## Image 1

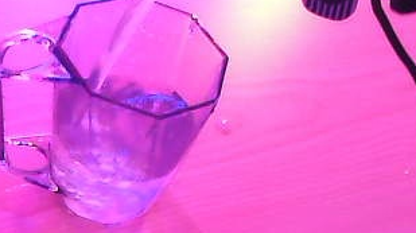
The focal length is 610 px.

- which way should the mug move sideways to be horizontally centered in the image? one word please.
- Right
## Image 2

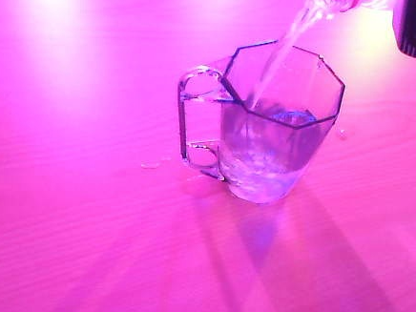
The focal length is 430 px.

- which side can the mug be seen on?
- Right
